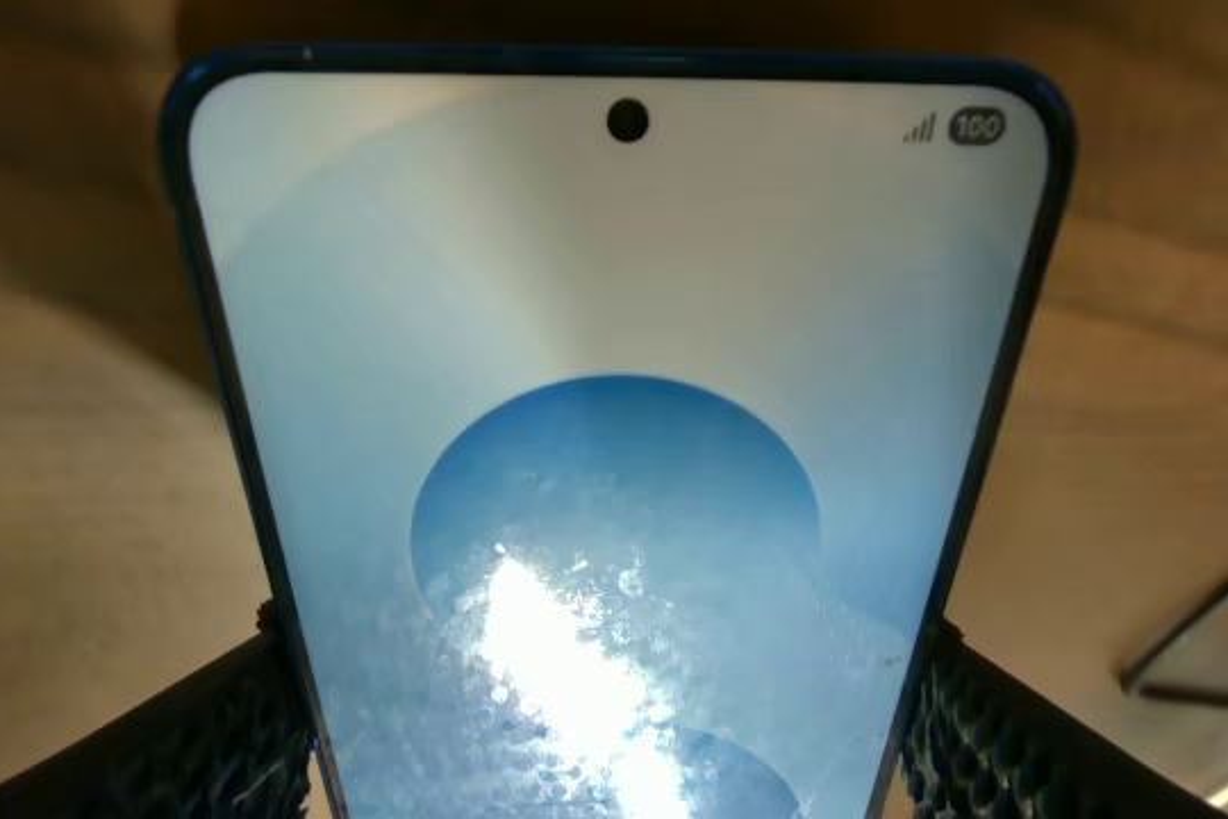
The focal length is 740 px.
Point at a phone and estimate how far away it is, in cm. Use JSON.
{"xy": [619, 285], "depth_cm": 6.2}
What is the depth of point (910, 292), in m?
0.06
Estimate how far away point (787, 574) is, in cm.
7.7
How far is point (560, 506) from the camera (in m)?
0.07
